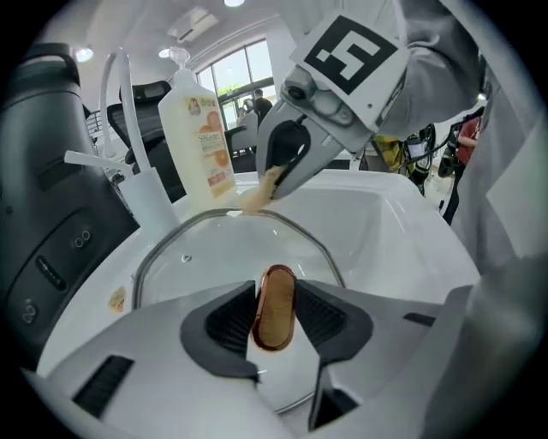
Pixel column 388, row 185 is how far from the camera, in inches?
8.0 inches
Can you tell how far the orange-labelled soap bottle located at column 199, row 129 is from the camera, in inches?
6.5 inches
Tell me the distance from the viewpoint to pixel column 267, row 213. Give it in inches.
11.7 inches
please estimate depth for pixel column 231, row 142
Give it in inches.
29.9 inches
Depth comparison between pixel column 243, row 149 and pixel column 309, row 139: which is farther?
Pixel column 243, row 149
